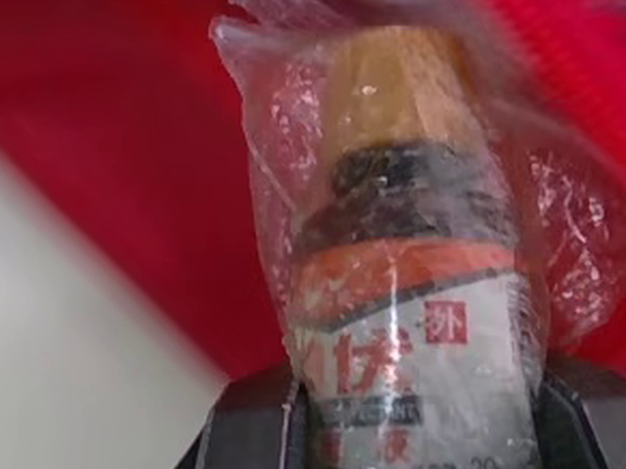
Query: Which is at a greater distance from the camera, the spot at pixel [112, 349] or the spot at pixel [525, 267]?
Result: spot at pixel [112, 349]
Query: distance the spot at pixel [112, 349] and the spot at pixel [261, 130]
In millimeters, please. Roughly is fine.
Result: 37
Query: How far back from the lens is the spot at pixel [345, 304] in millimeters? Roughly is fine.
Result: 81
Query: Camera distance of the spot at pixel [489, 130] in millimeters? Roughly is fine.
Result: 97
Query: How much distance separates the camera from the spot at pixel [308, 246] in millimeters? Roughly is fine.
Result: 89
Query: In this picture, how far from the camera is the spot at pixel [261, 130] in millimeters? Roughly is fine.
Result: 100
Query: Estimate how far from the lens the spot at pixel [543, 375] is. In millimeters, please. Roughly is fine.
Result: 81
